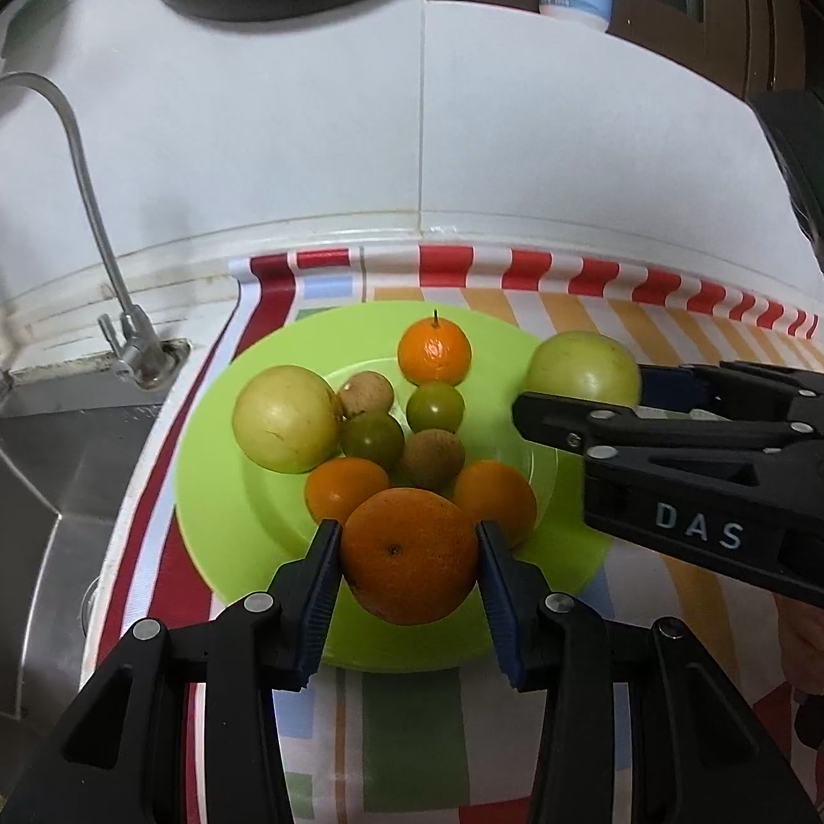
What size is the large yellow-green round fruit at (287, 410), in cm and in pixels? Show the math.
Actual size ≈ 4.7 cm
Edge pixels: (278, 472), (295, 366)
Apparent size = √((295 - 278)² + (472 - 366)²) = 107 px
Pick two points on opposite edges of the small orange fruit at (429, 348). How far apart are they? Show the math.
Actual size ≈ 4.0 cm
Edge pixels: (397, 348), (470, 348)
Apparent size = 470 - 397 = 73 px
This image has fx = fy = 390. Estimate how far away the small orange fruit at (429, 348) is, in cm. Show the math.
Distance from the camera = focal length × actual size / apparent size = 390 × 4.0 / 73 = 21.4 cm
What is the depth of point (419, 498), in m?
0.108
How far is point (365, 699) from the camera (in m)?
0.119
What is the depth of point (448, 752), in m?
0.105
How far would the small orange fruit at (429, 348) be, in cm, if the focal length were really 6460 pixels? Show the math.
Distance from the camera = focal length × actual size / apparent size = 6460 × 4.0 / 73 = 354.0 cm
